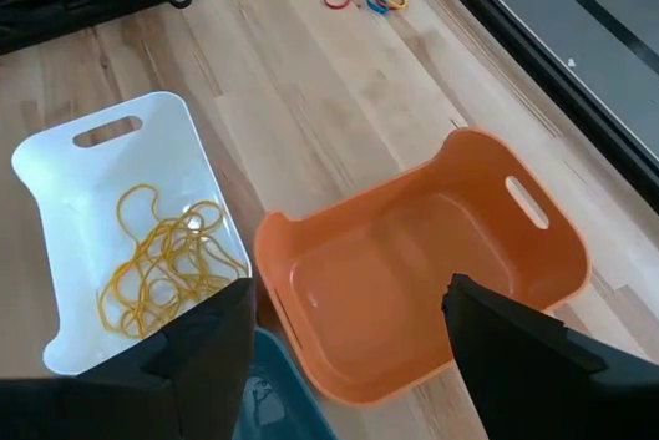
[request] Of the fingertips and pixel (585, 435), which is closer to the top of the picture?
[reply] The fingertips.
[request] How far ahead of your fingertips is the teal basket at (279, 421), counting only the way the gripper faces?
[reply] 132 mm.
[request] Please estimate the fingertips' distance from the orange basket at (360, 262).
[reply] 242 mm.
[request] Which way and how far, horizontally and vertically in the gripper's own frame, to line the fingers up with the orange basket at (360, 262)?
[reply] Right by 26 mm, down by 97 mm.
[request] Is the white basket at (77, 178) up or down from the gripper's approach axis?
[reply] Down.
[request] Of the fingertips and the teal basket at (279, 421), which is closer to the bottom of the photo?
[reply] The teal basket at (279, 421).
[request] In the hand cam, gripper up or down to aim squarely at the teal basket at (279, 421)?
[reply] Down.
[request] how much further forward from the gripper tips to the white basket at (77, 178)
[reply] 256 mm.
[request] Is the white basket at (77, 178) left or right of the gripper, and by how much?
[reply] Left by 227 mm.
